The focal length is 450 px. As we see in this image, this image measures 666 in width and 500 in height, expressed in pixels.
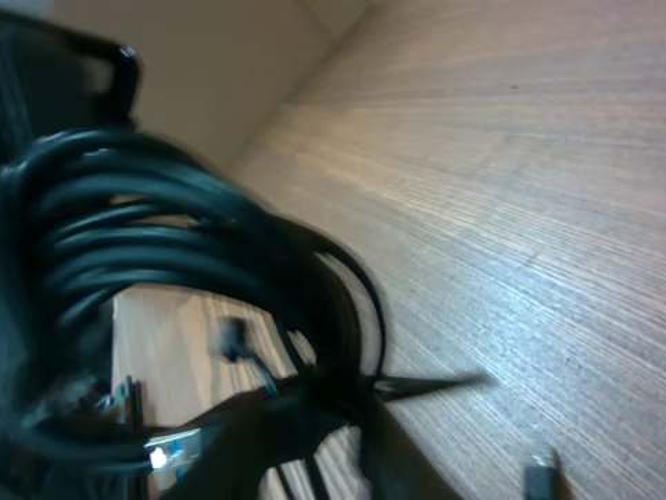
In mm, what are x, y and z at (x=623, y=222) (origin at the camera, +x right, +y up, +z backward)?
(168, 16, -265)

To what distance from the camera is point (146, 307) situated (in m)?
0.71

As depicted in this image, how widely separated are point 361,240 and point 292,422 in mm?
332

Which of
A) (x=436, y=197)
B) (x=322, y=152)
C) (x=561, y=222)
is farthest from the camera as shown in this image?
(x=322, y=152)

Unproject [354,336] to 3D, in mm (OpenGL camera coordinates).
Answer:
(4, -17, -91)

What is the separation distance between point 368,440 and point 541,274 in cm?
23.5

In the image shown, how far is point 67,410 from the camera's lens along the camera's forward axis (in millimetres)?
81

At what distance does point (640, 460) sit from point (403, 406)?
12.7 cm

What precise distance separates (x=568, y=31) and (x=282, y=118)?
51.6cm

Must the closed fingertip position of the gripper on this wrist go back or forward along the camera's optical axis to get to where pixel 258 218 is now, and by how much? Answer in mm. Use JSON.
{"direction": "back", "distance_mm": 19}

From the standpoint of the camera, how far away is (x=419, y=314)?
12.74 inches

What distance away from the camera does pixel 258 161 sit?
767 millimetres

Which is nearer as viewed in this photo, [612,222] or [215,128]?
[612,222]

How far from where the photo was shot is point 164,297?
0.69m

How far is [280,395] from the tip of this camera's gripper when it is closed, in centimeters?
0.8

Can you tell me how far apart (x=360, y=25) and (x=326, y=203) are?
0.52 meters

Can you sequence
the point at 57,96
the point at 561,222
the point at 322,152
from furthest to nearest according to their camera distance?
the point at 322,152
the point at 561,222
the point at 57,96

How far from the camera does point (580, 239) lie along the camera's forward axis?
0.28 m

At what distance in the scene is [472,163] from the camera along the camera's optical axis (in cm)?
38.8

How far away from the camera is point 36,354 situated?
0.07 metres

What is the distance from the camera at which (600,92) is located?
340 millimetres

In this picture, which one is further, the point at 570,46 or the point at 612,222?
the point at 570,46

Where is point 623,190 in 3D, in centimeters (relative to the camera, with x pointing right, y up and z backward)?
(17.6, 3.6, -27.7)

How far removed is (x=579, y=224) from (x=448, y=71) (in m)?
0.30

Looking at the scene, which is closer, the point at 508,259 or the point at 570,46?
the point at 508,259

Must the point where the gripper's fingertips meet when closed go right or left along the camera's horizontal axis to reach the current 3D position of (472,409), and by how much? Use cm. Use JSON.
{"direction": "right", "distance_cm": 8.2}

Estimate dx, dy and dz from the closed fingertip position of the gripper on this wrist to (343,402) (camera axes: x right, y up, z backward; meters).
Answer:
(0.006, 0.001, -0.005)
